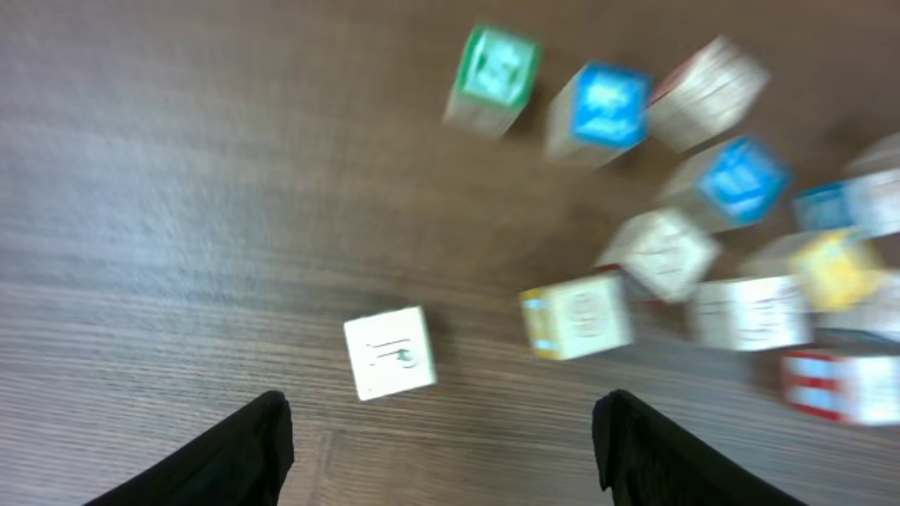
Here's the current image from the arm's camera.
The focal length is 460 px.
- width of the whitish letter cube seen at (x=391, y=364) in scene: 2.9 centimetres
- the whitish letter cube seen at (x=391, y=364) depth (from camera): 17.1 centimetres
